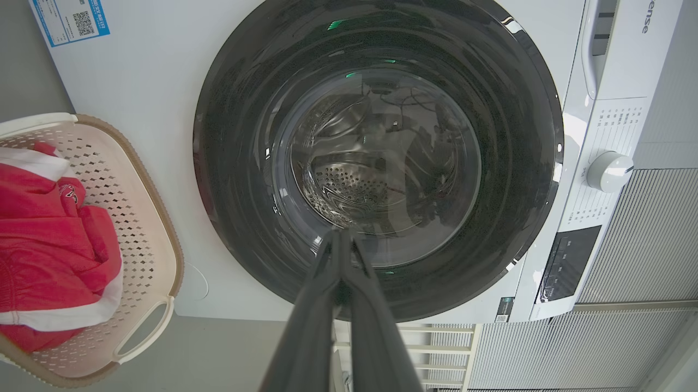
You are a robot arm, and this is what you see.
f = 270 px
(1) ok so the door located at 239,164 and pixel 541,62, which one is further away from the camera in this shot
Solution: The door located at 239,164
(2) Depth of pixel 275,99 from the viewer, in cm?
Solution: 32.1 cm
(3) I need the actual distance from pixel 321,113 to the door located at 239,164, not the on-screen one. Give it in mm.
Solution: 128 mm
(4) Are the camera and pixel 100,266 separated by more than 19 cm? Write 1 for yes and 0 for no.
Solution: 1
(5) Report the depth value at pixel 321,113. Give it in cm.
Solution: 36.2 cm
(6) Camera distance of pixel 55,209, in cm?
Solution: 27.4 cm
